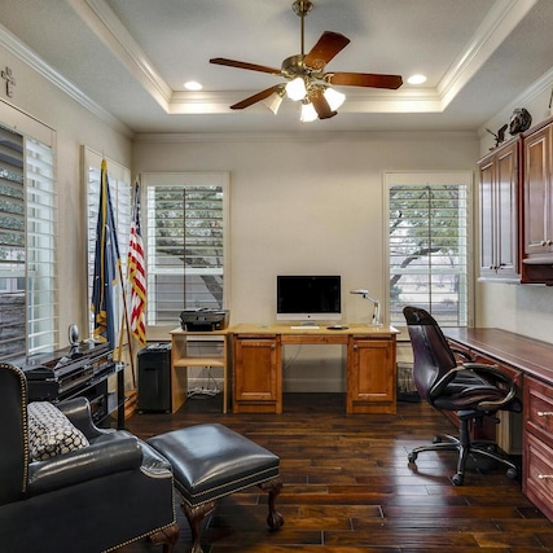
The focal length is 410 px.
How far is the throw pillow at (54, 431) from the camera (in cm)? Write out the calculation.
Edges: (28, 442), (89, 442)
True size: about 25.1 cm
Size in pixels = 89 - 28 = 61 px
Distance = focal length * true size / size in pixels = 410 * 25.1 / 61 = 168.7 cm
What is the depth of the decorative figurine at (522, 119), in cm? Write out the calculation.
Edges: (520, 107), (520, 133)
True size: about 19.9 cm
Size in pixels = 133 - 107 = 26 px
Distance = focal length * true size / size in pixels = 410 * 19.9 / 26 = 313.8 cm
